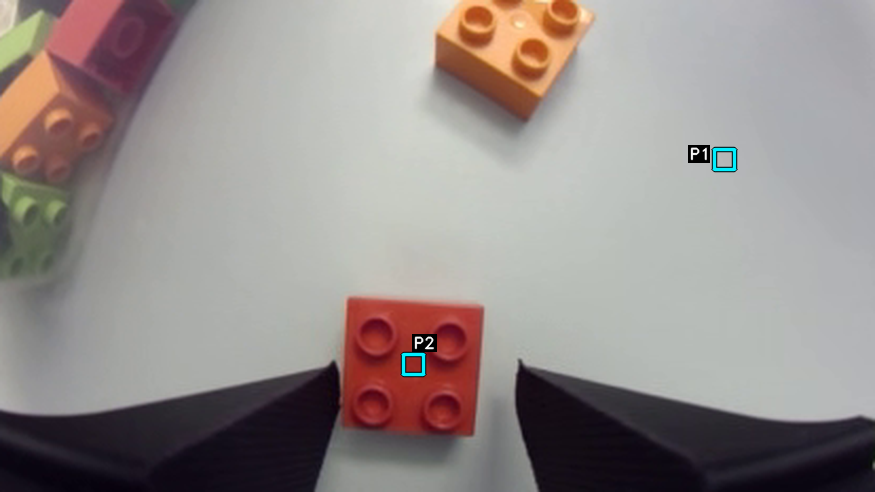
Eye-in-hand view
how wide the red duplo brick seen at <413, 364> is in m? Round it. 0.03 m.
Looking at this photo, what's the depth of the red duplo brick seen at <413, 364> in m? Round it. 0.11 m.
